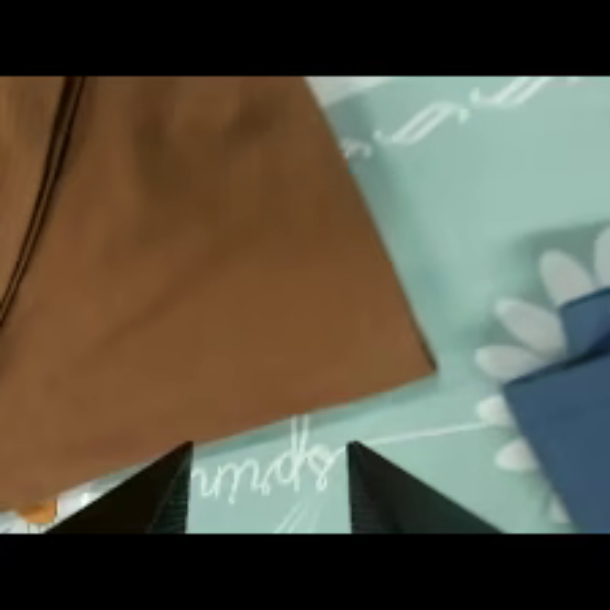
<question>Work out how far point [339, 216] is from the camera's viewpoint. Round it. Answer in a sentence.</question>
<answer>The picture puts point [339, 216] at a depth of 10 in.</answer>
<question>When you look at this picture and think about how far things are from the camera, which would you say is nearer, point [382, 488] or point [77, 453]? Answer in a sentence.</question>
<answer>In the comparison between point [382, 488] and point [77, 453], the closer to the camera is point [382, 488].</answer>
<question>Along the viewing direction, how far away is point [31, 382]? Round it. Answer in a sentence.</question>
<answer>The estimated depth of point [31, 382] from the camera is 13 in.</answer>
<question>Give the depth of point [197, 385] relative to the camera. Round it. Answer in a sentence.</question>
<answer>Looking through the camera, point [197, 385] is about 12 in away.</answer>
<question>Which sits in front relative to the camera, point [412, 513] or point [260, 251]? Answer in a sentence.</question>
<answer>Out of point [412, 513] and point [260, 251], closest to the camera is point [412, 513].</answer>
